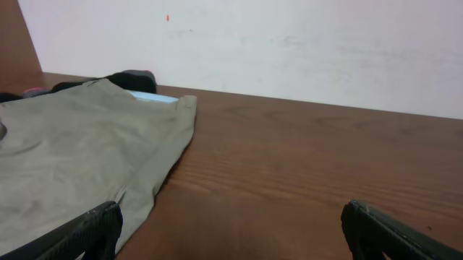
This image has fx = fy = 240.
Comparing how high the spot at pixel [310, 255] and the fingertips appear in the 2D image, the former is lower.
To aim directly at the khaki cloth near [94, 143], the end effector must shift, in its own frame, down.
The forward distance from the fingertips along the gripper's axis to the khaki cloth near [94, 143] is 20.4 cm.
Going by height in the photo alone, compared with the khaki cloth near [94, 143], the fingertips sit lower.
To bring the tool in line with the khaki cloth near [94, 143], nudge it left.
